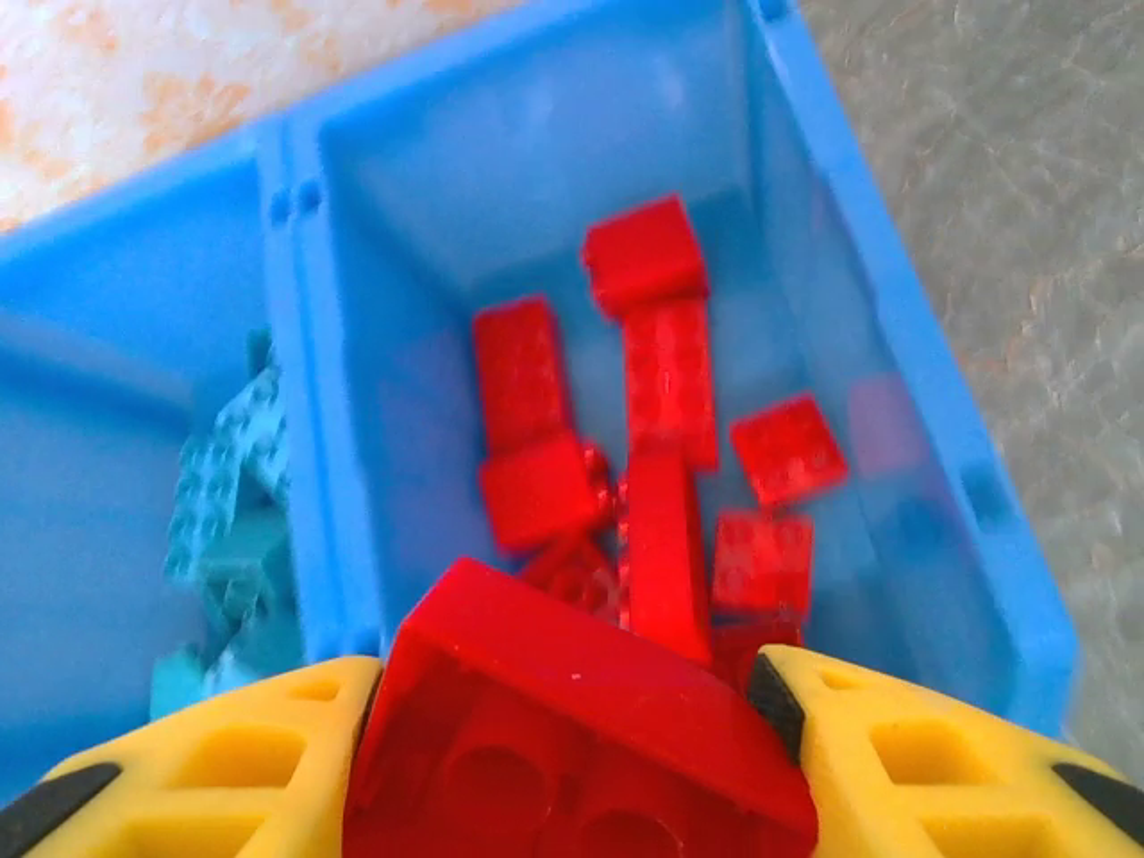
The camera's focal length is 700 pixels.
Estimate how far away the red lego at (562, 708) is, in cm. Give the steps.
Actual size: about 4.1 cm
Edge pixels: (372, 708), (753, 708)
Apparent size = 753 - 372 = 381 px
Depth = focal length * actual size / apparent size = 700 * 4.1 / 381 = 7.5 cm
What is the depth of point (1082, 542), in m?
0.23
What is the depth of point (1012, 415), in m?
0.24
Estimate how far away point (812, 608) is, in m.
0.24
